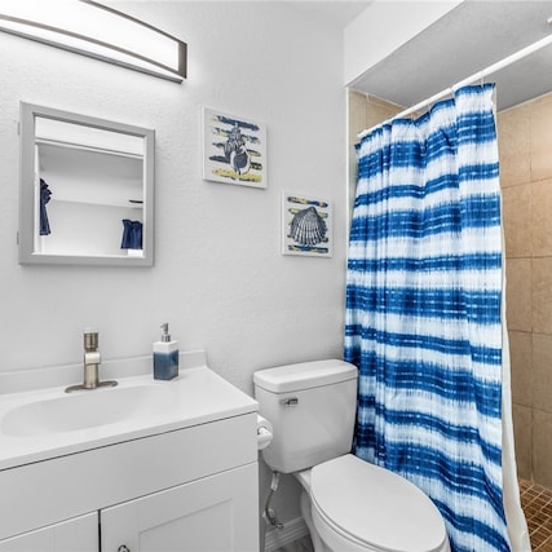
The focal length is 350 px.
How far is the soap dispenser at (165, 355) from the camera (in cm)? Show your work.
Edge pixels: (166, 322), (166, 381)
Actual size ≈ 20.3 cm
Size in the image = 381 - 322 = 59 px
Depth = focal length · actual size / size in the image = 350 · 20.3 / 59 = 120.4 cm
